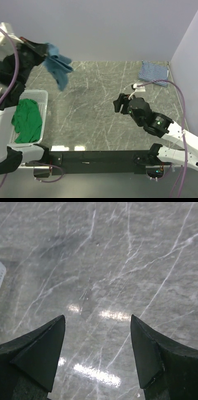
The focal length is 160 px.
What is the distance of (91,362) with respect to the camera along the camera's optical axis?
37.4 centimetres

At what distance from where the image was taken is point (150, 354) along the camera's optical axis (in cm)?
8.6

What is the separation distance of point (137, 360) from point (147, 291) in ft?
0.909

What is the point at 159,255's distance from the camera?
388 mm

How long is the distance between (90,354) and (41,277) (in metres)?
0.271

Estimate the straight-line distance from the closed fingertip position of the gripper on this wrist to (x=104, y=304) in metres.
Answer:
0.253

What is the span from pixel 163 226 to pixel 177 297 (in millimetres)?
192

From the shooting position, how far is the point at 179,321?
0.335m

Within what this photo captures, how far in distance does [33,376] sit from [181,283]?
0.354 meters

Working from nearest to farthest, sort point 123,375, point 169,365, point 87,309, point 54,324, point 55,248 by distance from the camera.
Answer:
1. point 169,365
2. point 54,324
3. point 123,375
4. point 87,309
5. point 55,248

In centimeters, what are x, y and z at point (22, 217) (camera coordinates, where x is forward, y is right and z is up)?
(60.4, -28.4, 31.3)

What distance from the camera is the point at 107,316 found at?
15.40 inches

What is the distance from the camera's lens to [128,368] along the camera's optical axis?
0.344m

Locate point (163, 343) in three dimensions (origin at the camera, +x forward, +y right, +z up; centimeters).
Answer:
(8.3, 3.3, -2.2)

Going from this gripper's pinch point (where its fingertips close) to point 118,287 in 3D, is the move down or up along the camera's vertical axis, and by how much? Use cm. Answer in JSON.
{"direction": "up", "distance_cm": 5.2}

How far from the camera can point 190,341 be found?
1.046 feet

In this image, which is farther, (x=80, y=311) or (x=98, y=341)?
(x=80, y=311)

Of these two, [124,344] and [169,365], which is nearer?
[169,365]

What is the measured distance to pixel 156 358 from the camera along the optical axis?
0.077 m

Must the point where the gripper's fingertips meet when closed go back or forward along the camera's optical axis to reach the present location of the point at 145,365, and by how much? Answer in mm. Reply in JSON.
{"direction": "back", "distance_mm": 52}

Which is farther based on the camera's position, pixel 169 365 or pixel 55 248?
pixel 55 248

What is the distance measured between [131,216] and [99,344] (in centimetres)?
35.6

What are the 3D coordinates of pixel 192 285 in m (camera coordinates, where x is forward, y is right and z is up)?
(0.345, 0.202, 0.034)

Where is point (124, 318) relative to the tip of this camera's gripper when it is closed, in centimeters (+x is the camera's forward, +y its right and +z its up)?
(22.7, 6.1, -2.2)

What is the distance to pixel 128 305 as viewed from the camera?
0.381m

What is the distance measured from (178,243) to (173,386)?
39.5 cm

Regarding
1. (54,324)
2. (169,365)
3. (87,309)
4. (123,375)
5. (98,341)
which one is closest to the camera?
(169,365)
